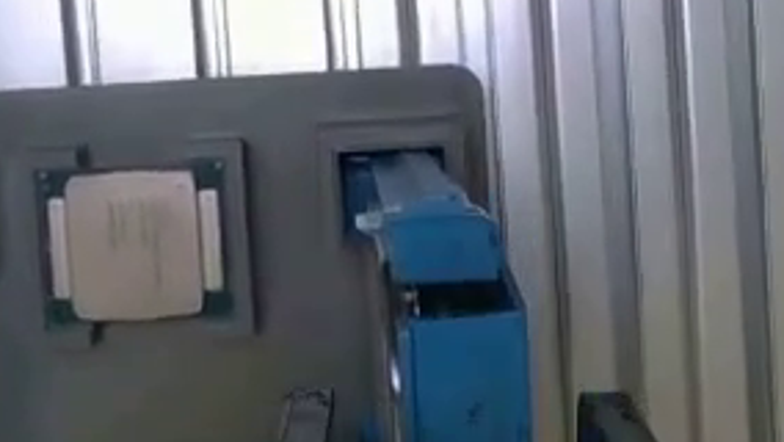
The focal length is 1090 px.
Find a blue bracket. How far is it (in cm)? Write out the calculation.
Pixel: (462, 335)
Endpoints: (398, 324), (516, 298)
Apparent size = sqrt((516 - 398)^2 + (324 - 298)^2) = 121 px
Physical size: about 1.9 cm
Distance from the camera = focal length * physical size / apparent size = 1090 * 1.9 / 121 = 17.1 cm
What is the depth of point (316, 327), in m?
0.320
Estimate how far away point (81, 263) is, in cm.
30.4
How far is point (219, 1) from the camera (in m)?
0.325
